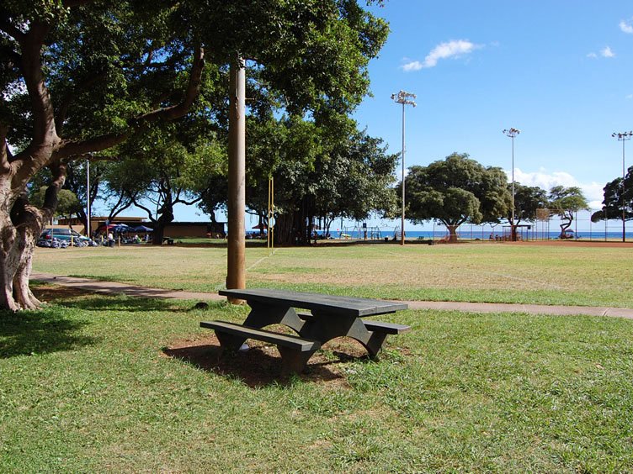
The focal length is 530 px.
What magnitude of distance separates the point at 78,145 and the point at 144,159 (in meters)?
4.19

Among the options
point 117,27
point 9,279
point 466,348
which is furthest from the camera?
point 117,27

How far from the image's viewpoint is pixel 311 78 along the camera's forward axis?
8.41 metres

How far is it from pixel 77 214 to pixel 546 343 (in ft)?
231

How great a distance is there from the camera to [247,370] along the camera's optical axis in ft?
17.6

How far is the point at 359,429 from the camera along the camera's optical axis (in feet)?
12.3

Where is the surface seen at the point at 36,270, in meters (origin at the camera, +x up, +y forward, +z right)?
(-1.17, 18.99, -9.84)

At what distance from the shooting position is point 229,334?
5.76m

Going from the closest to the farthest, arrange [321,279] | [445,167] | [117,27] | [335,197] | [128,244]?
[117,27], [321,279], [335,197], [128,244], [445,167]

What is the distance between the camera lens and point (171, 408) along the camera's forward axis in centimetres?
417

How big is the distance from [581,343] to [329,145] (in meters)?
8.55

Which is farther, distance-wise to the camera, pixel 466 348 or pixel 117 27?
pixel 117 27

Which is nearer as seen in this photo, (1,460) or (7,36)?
(1,460)

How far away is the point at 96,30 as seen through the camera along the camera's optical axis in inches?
388

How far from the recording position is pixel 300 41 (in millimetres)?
7047

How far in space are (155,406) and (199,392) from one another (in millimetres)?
450

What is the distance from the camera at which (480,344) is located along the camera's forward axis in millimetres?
6149

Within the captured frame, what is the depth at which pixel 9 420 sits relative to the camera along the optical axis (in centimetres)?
393

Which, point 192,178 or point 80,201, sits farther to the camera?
point 80,201

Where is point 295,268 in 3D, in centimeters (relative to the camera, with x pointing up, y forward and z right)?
(-115, 1939, -78)

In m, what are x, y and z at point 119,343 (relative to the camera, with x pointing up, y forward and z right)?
(-1.28, 6.44, -2.36)

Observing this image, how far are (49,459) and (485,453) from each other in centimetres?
269

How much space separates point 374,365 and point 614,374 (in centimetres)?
223
